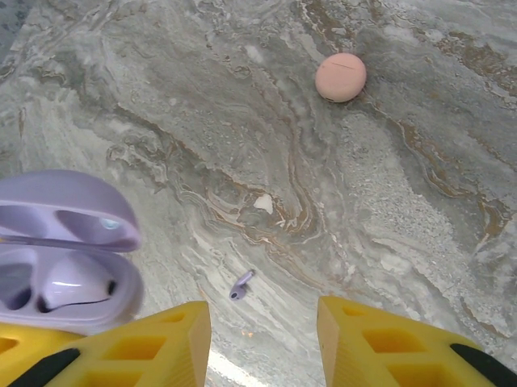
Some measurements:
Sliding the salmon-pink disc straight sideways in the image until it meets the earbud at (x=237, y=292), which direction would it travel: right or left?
left
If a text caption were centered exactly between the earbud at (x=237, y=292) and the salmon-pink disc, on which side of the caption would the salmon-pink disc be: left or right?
right
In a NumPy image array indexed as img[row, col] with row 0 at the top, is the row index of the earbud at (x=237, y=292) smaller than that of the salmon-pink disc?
no
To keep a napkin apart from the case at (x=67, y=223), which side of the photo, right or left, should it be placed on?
right
